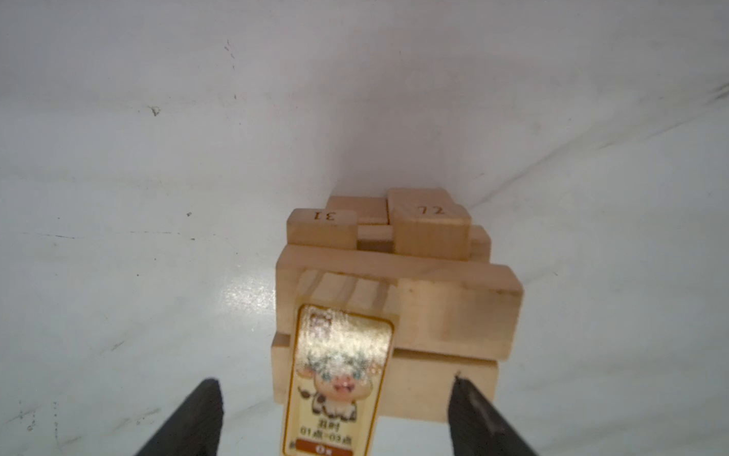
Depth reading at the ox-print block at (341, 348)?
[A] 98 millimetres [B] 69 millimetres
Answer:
A
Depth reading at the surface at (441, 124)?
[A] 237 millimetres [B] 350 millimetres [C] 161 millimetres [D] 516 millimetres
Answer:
C
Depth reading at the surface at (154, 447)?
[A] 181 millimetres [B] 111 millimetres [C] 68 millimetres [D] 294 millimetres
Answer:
C
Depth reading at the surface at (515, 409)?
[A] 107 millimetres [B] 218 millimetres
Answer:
B
